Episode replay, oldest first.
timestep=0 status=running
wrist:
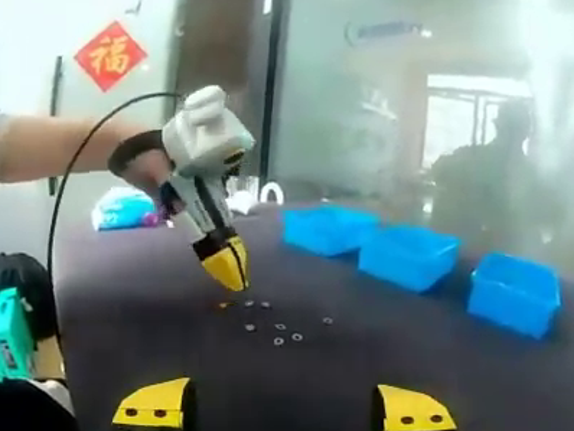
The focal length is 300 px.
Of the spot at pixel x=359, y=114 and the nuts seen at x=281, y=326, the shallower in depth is the nuts seen at x=281, y=326.
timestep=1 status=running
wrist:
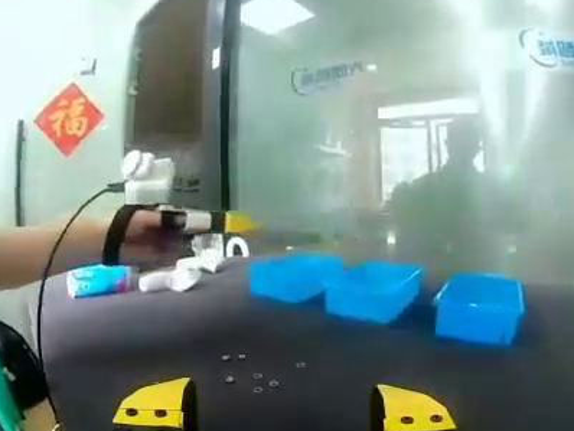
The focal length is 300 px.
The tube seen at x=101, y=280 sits 54.5 centimetres from the camera.
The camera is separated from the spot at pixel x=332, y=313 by 45.1 centimetres.
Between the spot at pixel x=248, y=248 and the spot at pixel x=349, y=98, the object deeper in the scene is the spot at pixel x=248, y=248.
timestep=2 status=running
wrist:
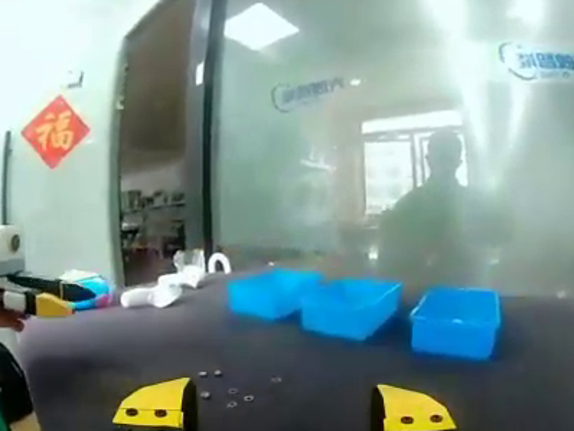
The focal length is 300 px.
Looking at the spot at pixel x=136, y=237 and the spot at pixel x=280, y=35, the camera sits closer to the spot at pixel x=280, y=35.
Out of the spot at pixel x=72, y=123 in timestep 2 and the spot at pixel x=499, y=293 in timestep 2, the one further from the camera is the spot at pixel x=72, y=123 in timestep 2.
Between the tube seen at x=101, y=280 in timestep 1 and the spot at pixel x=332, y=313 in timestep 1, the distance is 47.0 centimetres.
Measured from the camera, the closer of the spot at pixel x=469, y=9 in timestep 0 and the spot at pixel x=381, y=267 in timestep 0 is the spot at pixel x=381, y=267 in timestep 0.
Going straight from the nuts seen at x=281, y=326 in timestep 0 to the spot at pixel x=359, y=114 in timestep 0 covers 65.3 centimetres.
